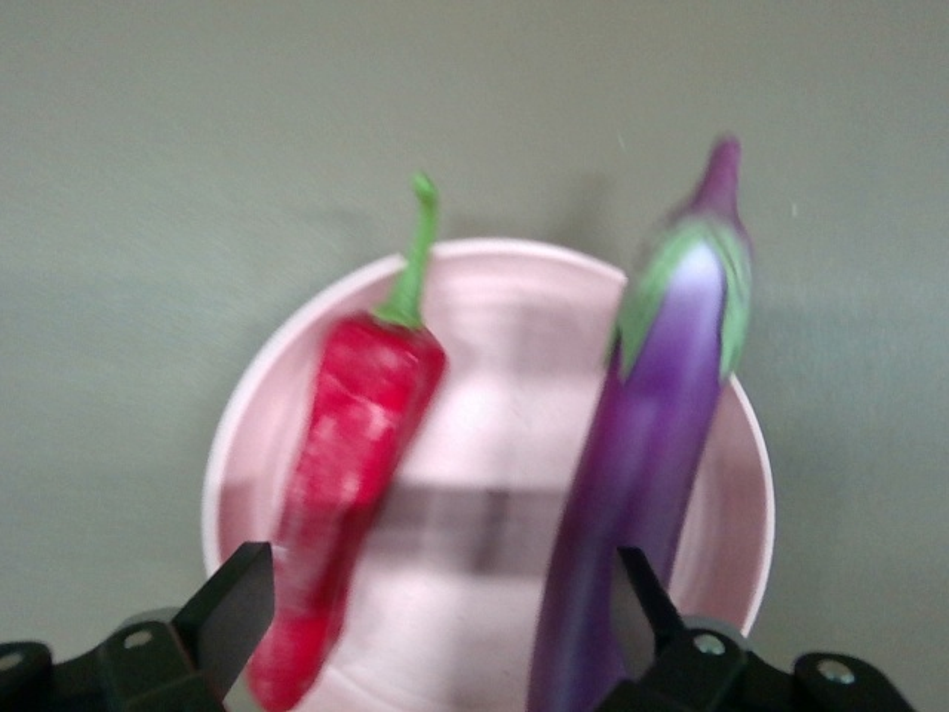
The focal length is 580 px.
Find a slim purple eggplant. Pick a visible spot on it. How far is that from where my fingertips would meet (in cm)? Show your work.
Where the fingertips would meet: pixel (443, 579), depth ≈ 16.4 cm
Slim purple eggplant: pixel (684, 312), depth ≈ 14.1 cm
Forward = object depth - fingertip depth = 14.1 - 16.4 = -2.3 cm
Right of the fingertips ≈ 6.1 cm
Down from the fingertips ≈ -7.5 cm
Straight-line distance = sqrt(forward^2 + right^2 + down^2) = sqrt((-2.3)^2 + 6.1^2 + (-7.5)^2) = 9.9 cm
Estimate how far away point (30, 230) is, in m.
0.22
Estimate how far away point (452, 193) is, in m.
0.22
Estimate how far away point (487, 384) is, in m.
0.22
